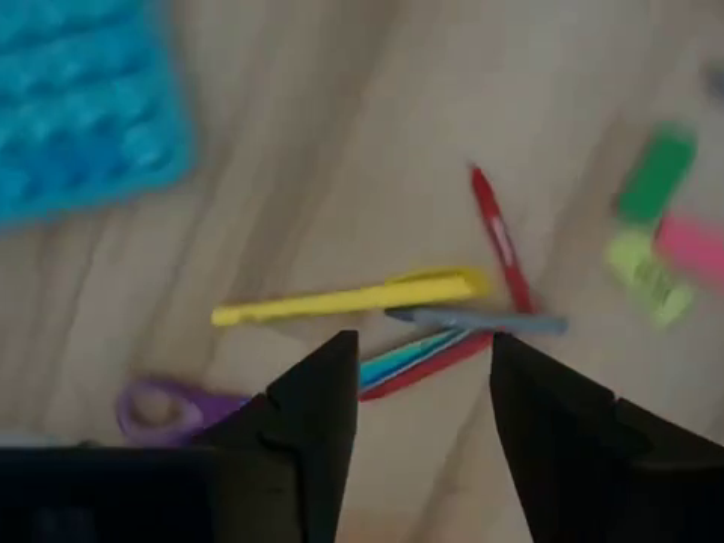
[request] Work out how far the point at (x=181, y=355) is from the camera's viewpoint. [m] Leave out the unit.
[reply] 0.251
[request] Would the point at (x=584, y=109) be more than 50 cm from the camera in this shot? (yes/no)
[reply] no
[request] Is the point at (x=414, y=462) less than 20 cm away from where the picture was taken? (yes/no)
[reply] no
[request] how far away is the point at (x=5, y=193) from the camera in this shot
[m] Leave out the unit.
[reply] 0.211
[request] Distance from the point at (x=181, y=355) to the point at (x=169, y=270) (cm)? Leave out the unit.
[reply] 4.4
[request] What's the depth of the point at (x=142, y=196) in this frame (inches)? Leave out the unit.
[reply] 9.3
